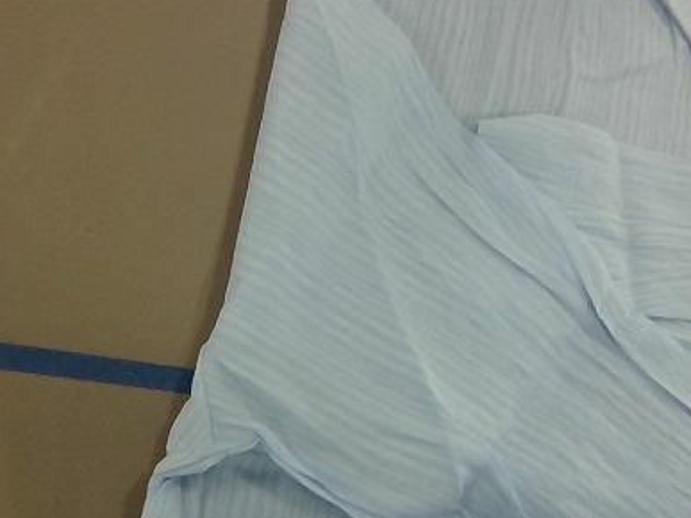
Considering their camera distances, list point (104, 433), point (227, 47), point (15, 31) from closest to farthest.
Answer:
point (104, 433)
point (15, 31)
point (227, 47)

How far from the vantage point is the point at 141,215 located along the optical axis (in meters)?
0.329

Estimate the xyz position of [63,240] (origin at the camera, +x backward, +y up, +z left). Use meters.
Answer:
(-0.317, 0.007, 0.109)

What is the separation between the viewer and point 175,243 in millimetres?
330

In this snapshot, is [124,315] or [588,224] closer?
[124,315]

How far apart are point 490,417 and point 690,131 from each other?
0.186m

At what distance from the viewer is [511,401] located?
1.166 ft

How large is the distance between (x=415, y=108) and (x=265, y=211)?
88 mm

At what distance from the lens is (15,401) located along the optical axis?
11.76 inches

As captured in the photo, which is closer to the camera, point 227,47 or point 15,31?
point 15,31

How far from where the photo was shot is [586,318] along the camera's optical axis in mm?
377

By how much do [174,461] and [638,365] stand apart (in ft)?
0.696

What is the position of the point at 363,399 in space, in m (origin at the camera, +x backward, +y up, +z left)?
(-0.335, -0.057, -0.007)

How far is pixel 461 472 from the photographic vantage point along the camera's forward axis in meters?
0.339

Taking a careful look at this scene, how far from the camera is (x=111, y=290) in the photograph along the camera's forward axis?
1.044ft

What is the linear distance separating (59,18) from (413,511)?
245 millimetres

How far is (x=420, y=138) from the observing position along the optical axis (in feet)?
1.229

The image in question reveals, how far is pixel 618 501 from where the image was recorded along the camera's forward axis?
35.9 cm

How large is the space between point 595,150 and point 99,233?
0.231 meters

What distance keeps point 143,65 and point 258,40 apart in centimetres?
5.1

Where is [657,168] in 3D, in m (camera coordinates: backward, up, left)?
(-0.412, 0.043, -0.151)

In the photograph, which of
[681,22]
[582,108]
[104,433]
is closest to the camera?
[104,433]

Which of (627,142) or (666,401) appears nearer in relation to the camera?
(666,401)
